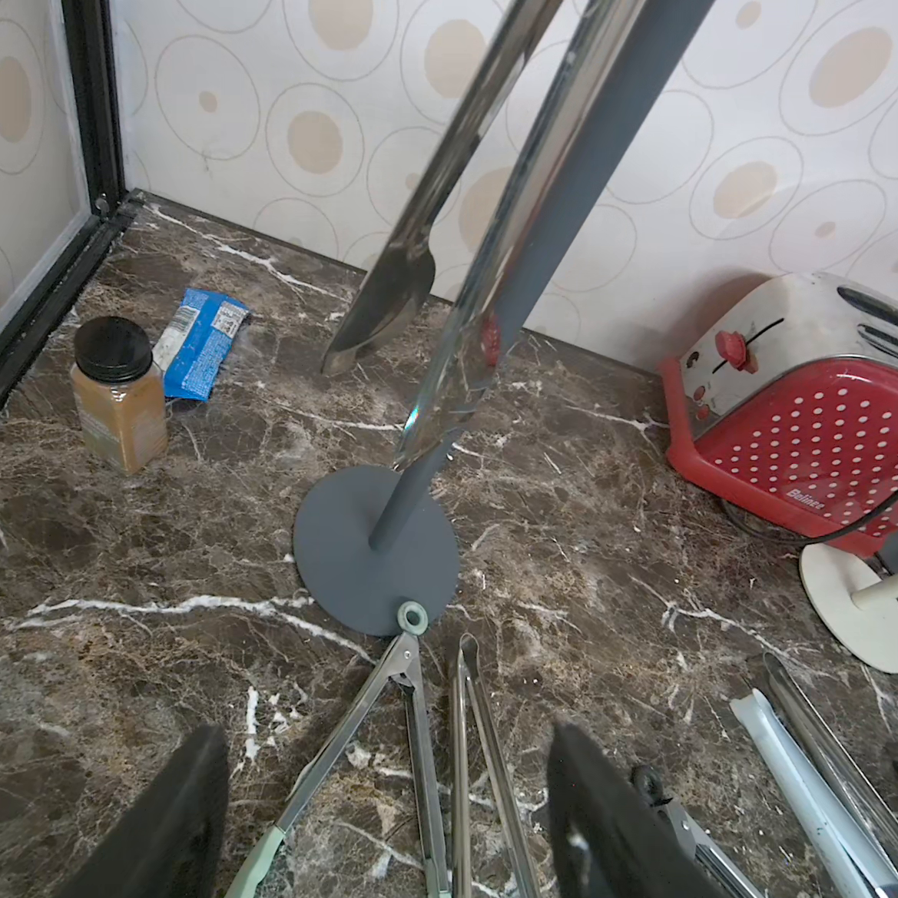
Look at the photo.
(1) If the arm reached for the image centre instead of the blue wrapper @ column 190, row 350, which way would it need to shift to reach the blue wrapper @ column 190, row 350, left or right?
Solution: left
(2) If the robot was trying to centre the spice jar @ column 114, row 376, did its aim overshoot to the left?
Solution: no
